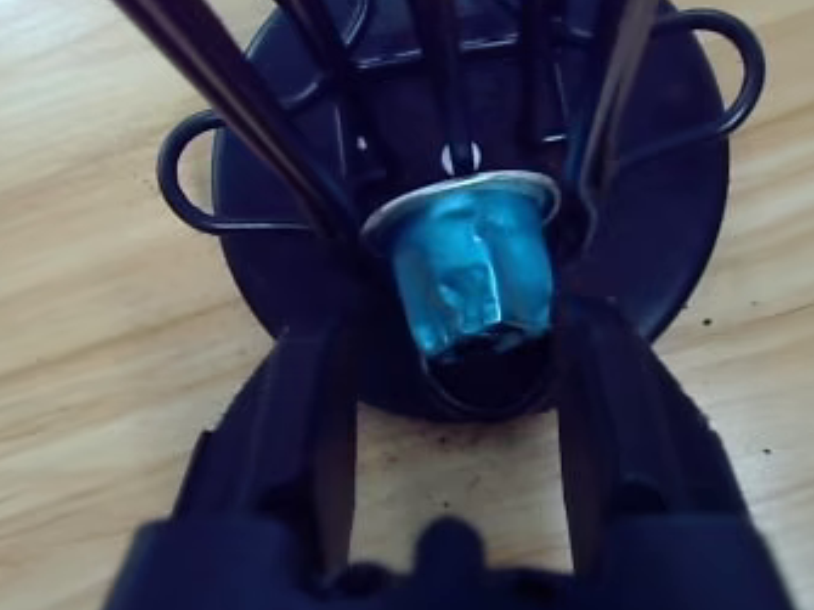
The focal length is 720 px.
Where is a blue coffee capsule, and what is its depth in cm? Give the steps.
Pixel: (467, 285)
Opposite edges: (450, 181), (506, 349)
Size in pixels = sqrt((506 - 450)**2 + (349 - 181)**2) = 177 px
Actual size ~ 3.0 cm
Depth = focal length * actual size / size in pixels = 720 * 3.0 / 177 = 12.2 cm
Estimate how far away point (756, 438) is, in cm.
15.0
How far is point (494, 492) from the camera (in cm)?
15.4
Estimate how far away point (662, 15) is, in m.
0.153
